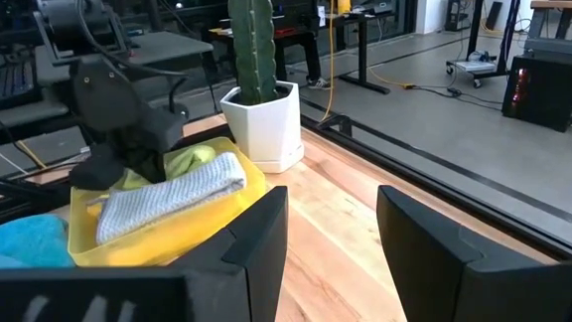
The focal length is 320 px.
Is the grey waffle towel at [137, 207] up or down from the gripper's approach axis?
down

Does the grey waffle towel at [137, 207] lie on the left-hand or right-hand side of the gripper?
left

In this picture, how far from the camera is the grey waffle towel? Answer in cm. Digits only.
43.5

